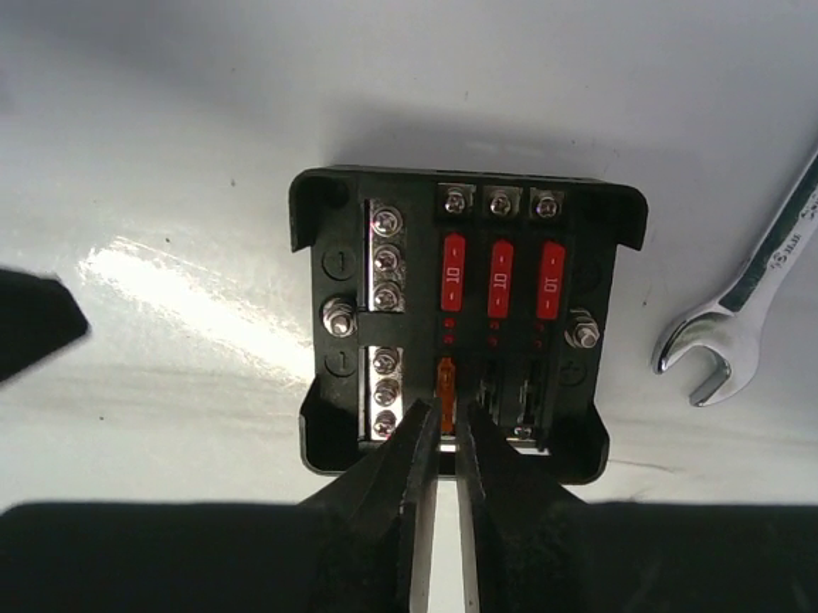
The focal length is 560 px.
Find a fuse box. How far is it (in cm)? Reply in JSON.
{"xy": [461, 284], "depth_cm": 14.3}
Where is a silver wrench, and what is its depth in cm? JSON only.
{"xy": [726, 325], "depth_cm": 17.5}
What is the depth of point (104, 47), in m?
0.150
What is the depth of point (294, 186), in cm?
13.2
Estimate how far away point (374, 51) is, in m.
0.151
